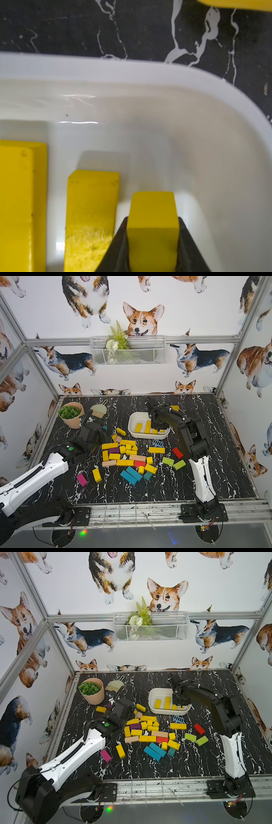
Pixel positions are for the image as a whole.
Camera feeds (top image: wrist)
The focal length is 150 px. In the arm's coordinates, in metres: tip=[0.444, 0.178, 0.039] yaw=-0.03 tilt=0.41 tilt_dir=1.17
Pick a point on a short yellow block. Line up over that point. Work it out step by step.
Short yellow block: pixel (153, 205)
Where the gripper would land: (155, 224)
Error right in the image ≈ -0.003 m
Error up in the image ≈ 0.017 m
Image right, in the arm's axes = (cos(yaw), sin(yaw)) = (cos(-0.03), sin(-0.03)) = (1.000, -0.030)
Image up, in the arm's axes = (-sin(yaw), cos(yaw)) = (0.030, 1.000)
Move = error right × image right + error up × image up = -0.003 × (1.000, -0.030) + 0.017 × (0.030, 1.000) = (-0.002, 0.017) m
Goal = tip + move = (0.444, 0.178) + (-0.002, 0.017) = (0.442, 0.195) m
Length of the move = √((-0.002)² + 0.017²) = 0.017 m
Lined up before the move (within 0.02 m)? 0.017 < 0.02, so yes
